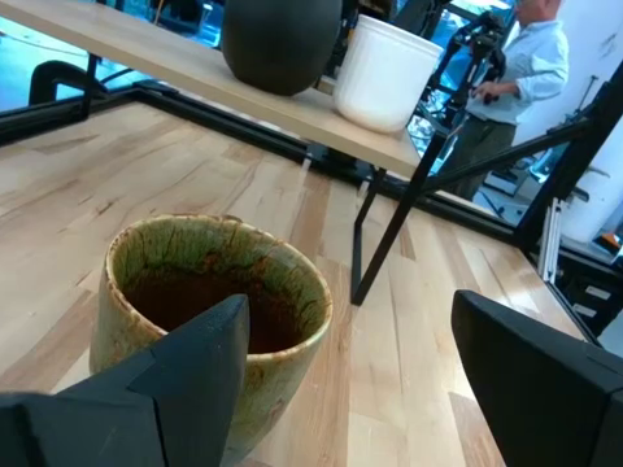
In camera coordinates, point (217,339) has a depth of 8.0 centimetres.
In camera coordinates, point (344,262) has a depth of 48.1 centimetres.
In camera coordinates, point (478,243) has a depth of 71.8 centimetres.
In camera coordinates, point (17,118) has a depth of 45.5 centimetres.
In camera coordinates, point (21,426) has a depth of 3.6 centimetres.
In camera coordinates, point (83,283) has a depth of 30.8 centimetres.
